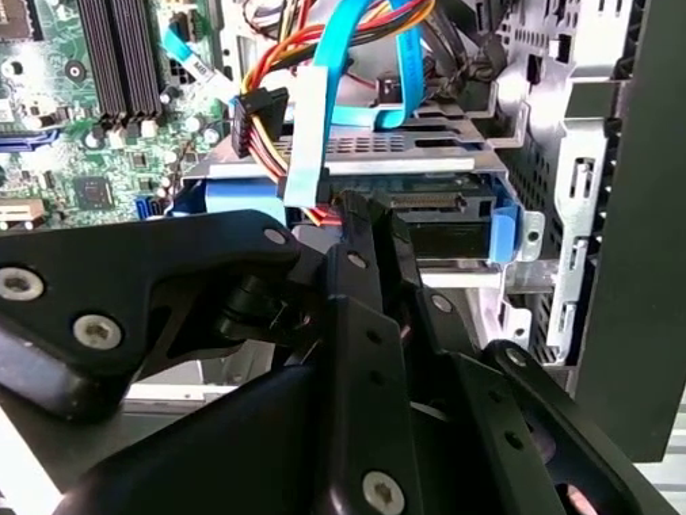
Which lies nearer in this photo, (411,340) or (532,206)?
(411,340)

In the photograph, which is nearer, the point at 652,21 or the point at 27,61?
the point at 652,21

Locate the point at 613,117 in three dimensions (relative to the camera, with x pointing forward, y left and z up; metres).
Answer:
(0.146, -0.072, 0.038)

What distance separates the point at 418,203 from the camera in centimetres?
17.6

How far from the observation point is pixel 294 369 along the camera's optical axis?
0.294ft

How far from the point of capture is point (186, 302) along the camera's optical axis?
0.096 m

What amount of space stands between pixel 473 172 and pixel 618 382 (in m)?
0.083

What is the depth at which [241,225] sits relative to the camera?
0.363 feet

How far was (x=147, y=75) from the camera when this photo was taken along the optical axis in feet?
0.938

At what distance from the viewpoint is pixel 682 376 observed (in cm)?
17.3

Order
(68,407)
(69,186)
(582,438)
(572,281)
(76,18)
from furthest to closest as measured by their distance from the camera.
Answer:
(69,186) → (76,18) → (572,281) → (582,438) → (68,407)

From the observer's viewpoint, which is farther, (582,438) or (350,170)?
(350,170)

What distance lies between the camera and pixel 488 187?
178mm

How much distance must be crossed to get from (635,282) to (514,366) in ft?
0.224

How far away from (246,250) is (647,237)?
116mm

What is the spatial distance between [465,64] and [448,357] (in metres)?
0.169

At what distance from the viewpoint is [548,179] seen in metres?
0.165

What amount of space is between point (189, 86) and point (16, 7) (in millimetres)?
98

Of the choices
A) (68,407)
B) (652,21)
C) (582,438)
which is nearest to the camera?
(68,407)

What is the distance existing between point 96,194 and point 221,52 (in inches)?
4.58

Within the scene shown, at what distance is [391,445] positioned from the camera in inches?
2.86

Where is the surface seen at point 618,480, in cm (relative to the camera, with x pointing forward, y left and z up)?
(9.1, -4.7, -3.8)

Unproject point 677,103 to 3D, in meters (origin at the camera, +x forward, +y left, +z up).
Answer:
(0.138, -0.084, 0.039)
